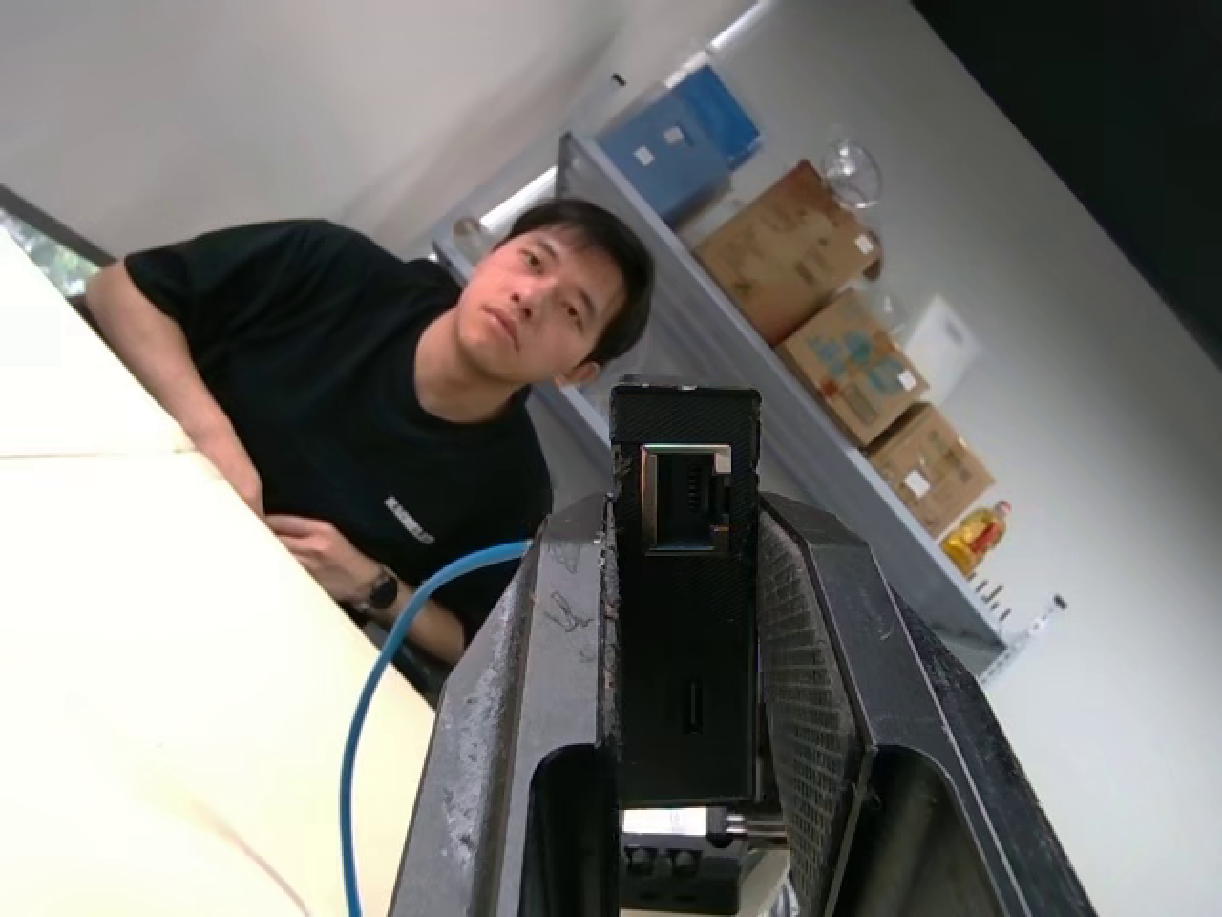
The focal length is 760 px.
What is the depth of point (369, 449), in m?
0.861
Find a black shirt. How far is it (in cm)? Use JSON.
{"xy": [302, 319], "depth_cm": 84.6}
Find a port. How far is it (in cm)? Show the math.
Position in the image: (684, 478)
Endpoints: (686, 446), (686, 553)
Size in the image = 553 − 446 = 107 px
Physical size ≈ 1.4 cm
Distance from the camera = focal length × physical size ÷ size in the image = 760 × 1.4 ÷ 107 = 9.9 cm
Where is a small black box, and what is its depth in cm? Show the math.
Position in the image: (684, 440)
Endpoints: (685, 386), (685, 803)
Size in the image = 803 − 386 = 417 px
Physical size ≈ 5.7 cm
Distance from the camera = focal length × physical size ÷ size in the image = 760 × 5.7 ÷ 417 = 10.4 cm
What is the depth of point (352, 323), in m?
0.864
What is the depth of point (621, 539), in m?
0.101
